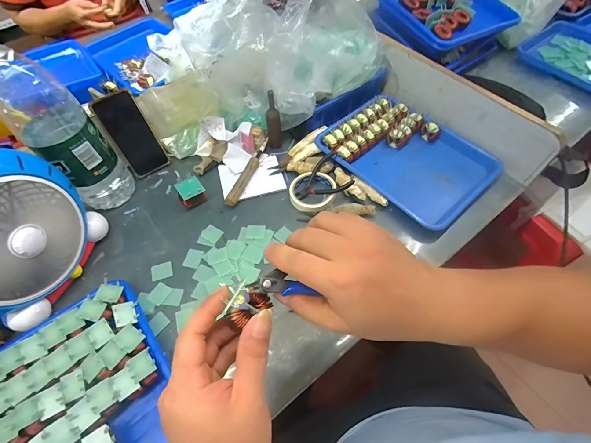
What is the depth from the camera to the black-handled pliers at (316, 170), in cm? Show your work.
Edge pixels: (335, 150), (299, 199)
Physical size across the line of sight ≈ 12.5 cm
Size in the image = √((335 − 299)² + (199 − 150)²) = 61 px
Focal length ≈ 310 px
Distance = focal length × physical size / size in the image = 310 × 12.5 / 61 = 63.5 cm
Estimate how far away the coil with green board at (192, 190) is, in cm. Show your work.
Edge pixels: (185, 179), (197, 205)
Physical size across the line of sight ≈ 5.9 cm
Size in the image = √((197 − 185)² + (205 − 179)²) = 29 px
Distance = focal length × physical size / size in the image = 310 × 5.9 / 29 = 63.1 cm
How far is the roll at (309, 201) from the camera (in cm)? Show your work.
Edge pixels: (289, 194), (336, 194)
Physical size across the line of sight ≈ 9.6 cm
Size in the image = 336 − 289 = 47 px
Distance = focal length × physical size / size in the image = 310 × 9.6 / 47 = 63.3 cm
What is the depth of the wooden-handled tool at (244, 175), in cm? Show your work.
Edge pixels: (268, 137), (226, 204)
Physical size across the line of sight ≈ 16.8 cm
Size in the image = √((268 − 226)² + (204 − 137)²) = 79 px
Distance = focal length × physical size / size in the image = 310 × 16.8 / 79 = 65.9 cm
